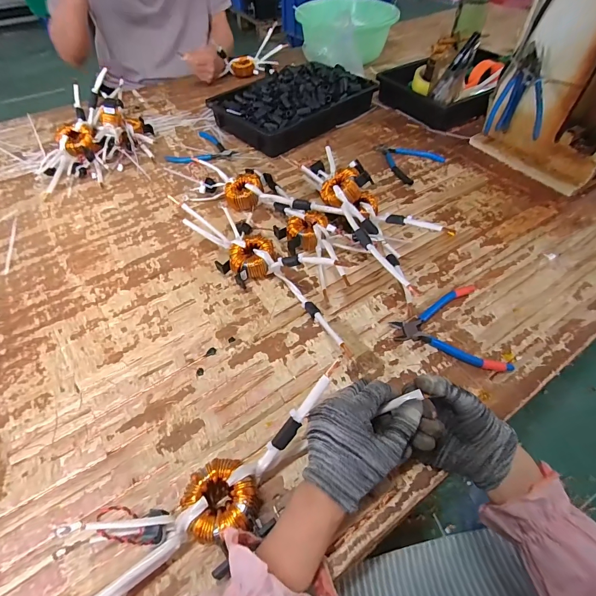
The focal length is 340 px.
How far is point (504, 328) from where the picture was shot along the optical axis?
1.518 ft

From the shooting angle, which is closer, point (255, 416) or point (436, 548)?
point (255, 416)

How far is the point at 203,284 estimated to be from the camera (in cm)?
52.6

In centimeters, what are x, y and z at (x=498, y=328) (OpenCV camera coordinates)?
(27.6, 4.2, 46.2)

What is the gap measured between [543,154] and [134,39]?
1166mm

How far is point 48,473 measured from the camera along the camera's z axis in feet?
1.179

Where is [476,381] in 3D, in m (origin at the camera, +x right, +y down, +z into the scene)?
(0.220, 0.103, 0.415)

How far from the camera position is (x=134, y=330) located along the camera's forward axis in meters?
0.473

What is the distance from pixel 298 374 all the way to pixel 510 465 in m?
0.238

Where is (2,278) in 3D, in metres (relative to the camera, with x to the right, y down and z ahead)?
(-0.468, -0.032, 0.533)

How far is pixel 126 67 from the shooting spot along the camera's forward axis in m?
1.063

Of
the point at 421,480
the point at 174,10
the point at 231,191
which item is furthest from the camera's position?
the point at 174,10

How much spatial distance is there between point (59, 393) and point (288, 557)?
33.5cm

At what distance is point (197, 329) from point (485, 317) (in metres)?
0.408

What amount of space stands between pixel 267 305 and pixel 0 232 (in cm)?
51.2

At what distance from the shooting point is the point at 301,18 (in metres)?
1.033

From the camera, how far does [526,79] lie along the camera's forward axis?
0.652m

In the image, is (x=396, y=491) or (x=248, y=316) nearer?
(x=396, y=491)

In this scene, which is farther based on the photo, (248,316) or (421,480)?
(248,316)

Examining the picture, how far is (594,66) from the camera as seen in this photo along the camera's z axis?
57.7 centimetres

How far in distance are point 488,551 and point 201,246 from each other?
61.1 cm

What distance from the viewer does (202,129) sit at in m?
0.830

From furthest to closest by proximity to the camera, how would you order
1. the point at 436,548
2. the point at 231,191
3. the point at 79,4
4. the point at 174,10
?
1. the point at 174,10
2. the point at 79,4
3. the point at 231,191
4. the point at 436,548
